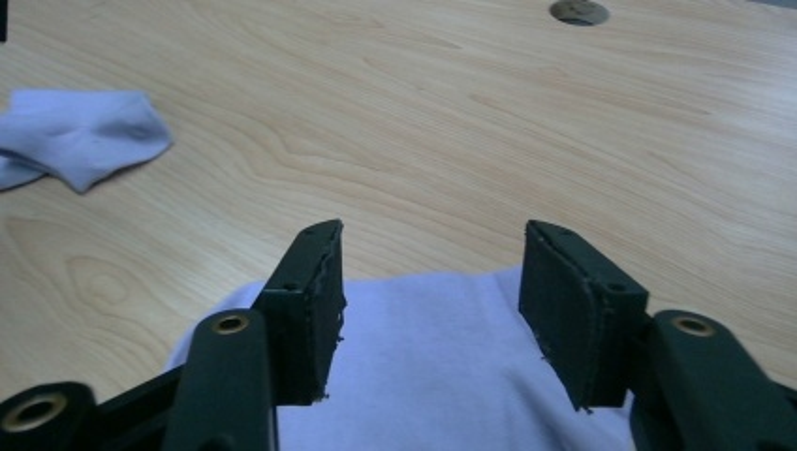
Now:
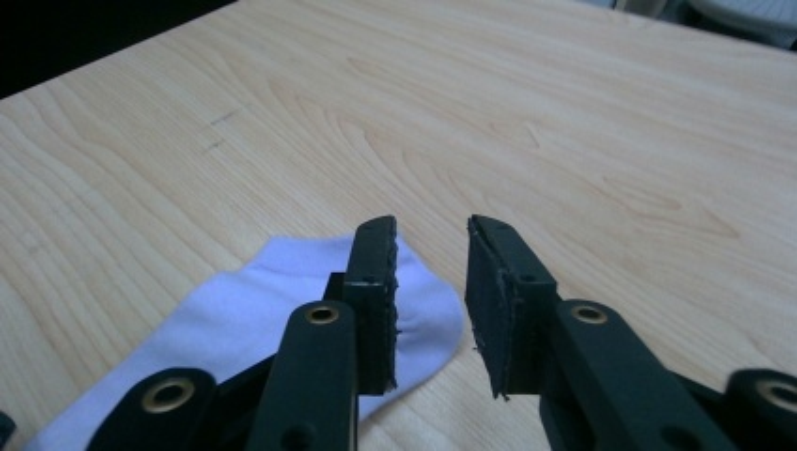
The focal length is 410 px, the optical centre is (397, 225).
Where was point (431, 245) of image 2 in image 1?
[219, 45]
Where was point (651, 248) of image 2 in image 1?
[335, 35]
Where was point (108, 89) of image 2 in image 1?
out of view
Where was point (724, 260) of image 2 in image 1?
[370, 35]
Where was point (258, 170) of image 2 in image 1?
[122, 26]
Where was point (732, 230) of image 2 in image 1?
[381, 24]
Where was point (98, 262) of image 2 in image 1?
[19, 69]
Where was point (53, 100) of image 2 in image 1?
out of view
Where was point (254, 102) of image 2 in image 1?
out of view
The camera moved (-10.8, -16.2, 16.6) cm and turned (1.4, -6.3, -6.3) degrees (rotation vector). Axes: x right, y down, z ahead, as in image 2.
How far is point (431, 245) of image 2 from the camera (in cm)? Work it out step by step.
Match in image 1: (219, 45)
Lens distortion: small
Corrected for the turn = (219, 45) rotated by (-1.4, 6.3, 6.3) degrees = (291, 48)
Parallax in y = 48 − 245 = -197 px
Pixels from centre = 48 − 225 = -177 px
Depth = (focal length × move down − pixels from centre × move ahead) / parallax = (410 × (-16.2) − (-177) × 16.6) / (-197) = (-6642 − (-2938.2)) / (-197) = -3703.8 / (-197) = 18.8 cm
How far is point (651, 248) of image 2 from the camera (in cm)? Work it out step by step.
Match in image 1: (335, 35)
Lens distortion: small
Corrected for the turn = (335, 35) rotated by (-1.4, 6.3, 6.3) degrees = (401, 45)
Parallax in x = 401 − 651 = -250 px
Pixels from centre = 401 − 397 = 4 px
Depth = (focal length × move right − pixels from centre × move ahead) / parallax = (410 × (-10.8) − 4 × 16.6) / (-250) = (-4428 − 66.4) / (-250) = -4494.4 / (-250) = 18.0 cm
